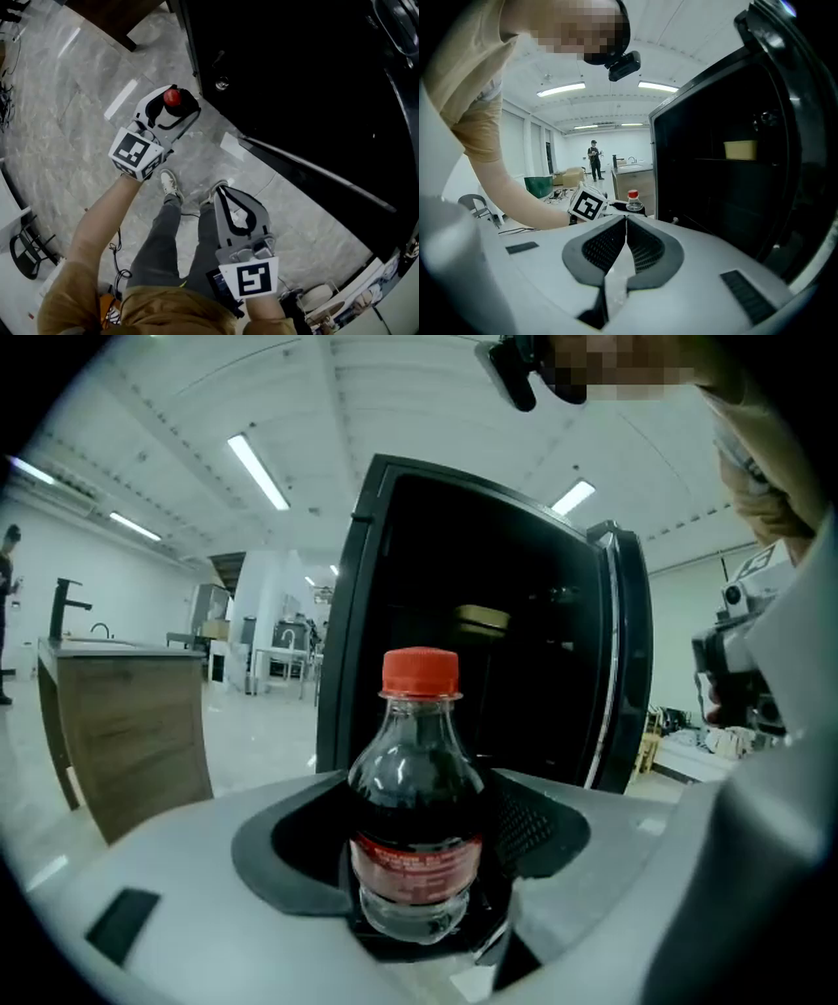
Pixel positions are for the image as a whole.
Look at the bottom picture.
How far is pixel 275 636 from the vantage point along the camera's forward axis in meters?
2.914

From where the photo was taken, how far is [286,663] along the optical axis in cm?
290.1

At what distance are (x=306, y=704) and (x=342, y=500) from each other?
292.8 centimetres

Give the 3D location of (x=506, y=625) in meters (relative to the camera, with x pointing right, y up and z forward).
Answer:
(0.165, 0.084, 0.346)

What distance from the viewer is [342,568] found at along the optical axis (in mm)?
171

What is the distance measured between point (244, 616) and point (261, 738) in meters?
2.851

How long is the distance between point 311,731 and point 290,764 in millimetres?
699

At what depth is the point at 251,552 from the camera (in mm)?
2804

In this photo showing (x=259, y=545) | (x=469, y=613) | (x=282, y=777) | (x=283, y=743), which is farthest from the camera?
(x=259, y=545)

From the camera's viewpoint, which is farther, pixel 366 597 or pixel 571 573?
pixel 571 573

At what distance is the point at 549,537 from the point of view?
0.225 metres

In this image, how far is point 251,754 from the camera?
3.724 feet

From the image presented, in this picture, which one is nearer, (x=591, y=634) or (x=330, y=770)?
(x=330, y=770)

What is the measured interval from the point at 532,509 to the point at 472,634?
0.730 ft

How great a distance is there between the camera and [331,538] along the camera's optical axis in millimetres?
2896

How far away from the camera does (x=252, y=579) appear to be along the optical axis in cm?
287.2

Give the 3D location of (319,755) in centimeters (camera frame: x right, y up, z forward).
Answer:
(-10.0, -8.6, 17.7)

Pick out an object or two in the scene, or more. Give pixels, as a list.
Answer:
- soda bottle (417,808)
